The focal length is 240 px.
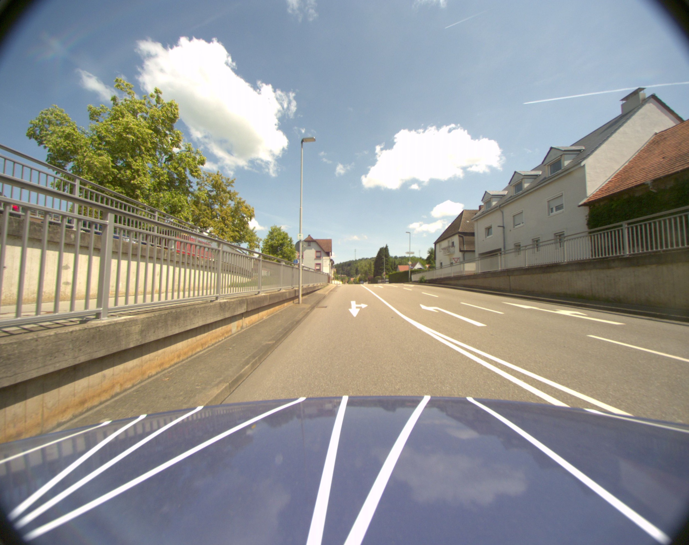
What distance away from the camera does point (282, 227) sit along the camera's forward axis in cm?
3672

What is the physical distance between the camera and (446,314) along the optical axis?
364 inches

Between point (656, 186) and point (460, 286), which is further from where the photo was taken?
point (460, 286)

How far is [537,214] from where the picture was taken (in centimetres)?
2072

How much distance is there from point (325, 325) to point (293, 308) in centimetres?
347

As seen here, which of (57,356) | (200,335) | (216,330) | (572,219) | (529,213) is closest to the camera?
(57,356)

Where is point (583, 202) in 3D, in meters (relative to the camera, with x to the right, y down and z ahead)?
(16.29, -4.99, 16.57)

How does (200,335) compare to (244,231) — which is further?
(244,231)

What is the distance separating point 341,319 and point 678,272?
409 inches

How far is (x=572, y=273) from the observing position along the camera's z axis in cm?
1072

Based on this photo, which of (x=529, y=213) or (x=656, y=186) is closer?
(x=656, y=186)

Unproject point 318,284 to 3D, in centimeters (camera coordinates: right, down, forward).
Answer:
(-245, 85, 2198)

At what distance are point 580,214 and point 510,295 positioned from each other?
9719 millimetres

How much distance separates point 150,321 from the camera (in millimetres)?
3728

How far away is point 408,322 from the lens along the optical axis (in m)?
8.08

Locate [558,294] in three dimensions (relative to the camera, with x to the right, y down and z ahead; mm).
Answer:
(10078, 906, 11457)

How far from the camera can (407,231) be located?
3924 cm

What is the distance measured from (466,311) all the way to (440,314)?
1.28m

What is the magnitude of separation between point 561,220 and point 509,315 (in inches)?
614

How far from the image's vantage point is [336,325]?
8001 millimetres

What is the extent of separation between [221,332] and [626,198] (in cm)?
2211

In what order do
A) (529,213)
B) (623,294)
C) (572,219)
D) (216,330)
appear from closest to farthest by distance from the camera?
(216,330)
(623,294)
(572,219)
(529,213)

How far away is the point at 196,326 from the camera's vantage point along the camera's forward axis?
4.18 metres
